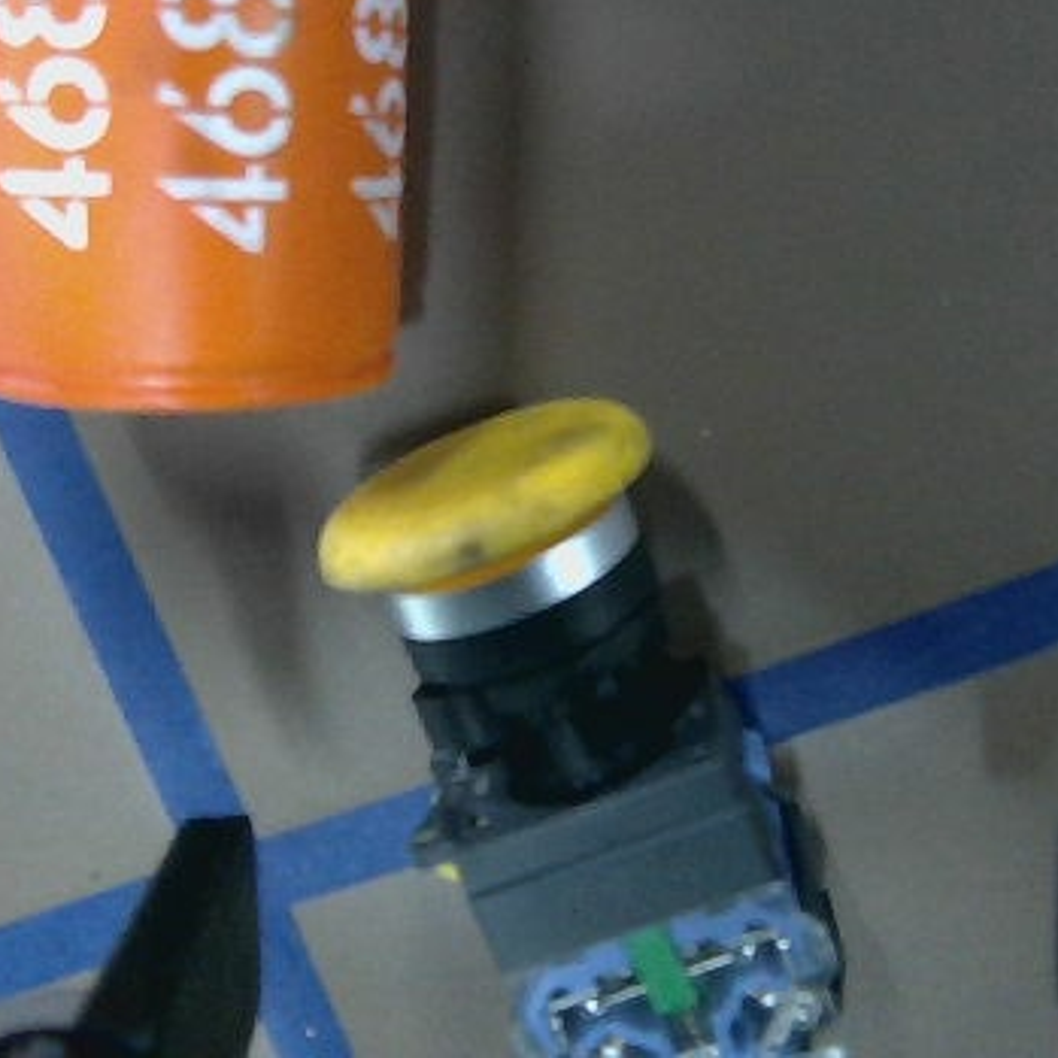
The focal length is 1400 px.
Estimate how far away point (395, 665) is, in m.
0.178
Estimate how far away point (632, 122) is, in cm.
16.5
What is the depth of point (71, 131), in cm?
12.7
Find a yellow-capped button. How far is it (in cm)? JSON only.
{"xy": [492, 495], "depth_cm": 14.2}
